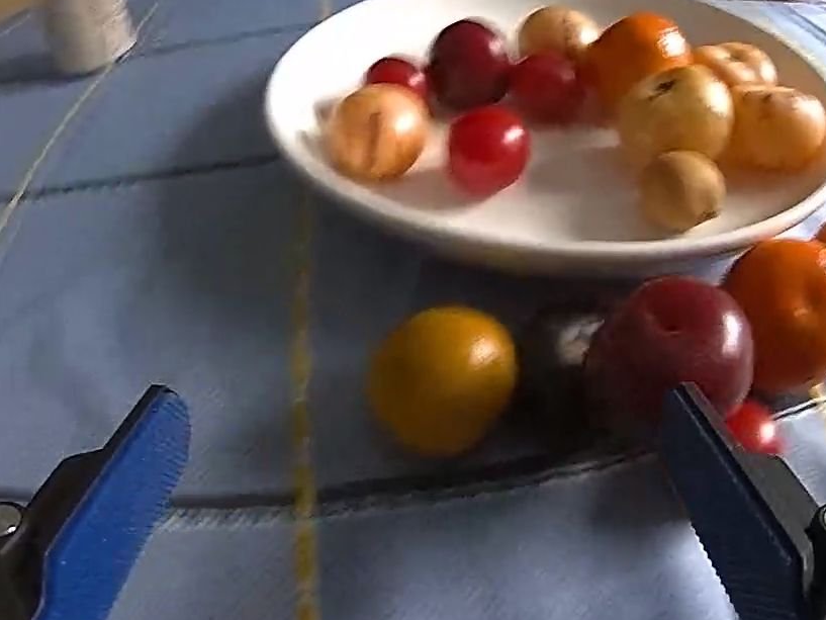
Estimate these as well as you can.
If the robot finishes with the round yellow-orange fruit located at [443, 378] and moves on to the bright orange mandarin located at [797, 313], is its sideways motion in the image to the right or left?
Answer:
right
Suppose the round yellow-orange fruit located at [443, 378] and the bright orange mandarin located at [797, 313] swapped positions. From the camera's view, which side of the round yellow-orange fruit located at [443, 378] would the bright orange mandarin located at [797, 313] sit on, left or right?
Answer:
left
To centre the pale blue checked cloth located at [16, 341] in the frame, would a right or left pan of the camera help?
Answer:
left
